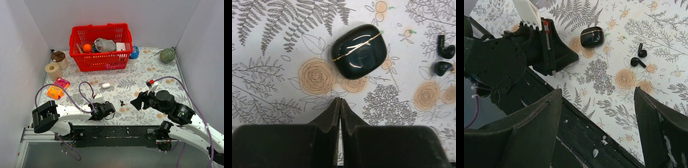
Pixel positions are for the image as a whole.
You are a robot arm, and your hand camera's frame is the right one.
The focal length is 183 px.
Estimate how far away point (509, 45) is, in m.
0.210
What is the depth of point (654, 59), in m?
0.347
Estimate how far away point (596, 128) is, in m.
0.366
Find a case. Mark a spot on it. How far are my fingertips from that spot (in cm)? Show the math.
Where the fingertips would meet: pixel (598, 93), depth ~ 14.9 cm
Case: pixel (592, 36), depth ~ 38.6 cm
Forward = object depth - fingertip depth = 38.6 - 14.9 = 23.7 cm
Right of the fingertips ~ -1.4 cm
Down from the fingertips ~ -8.9 cm
Distance = sqrt(forward**2 + right**2 + down**2) = sqrt(23.7**2 + (-1.4)**2 + (-8.9)**2) = 25.4 cm
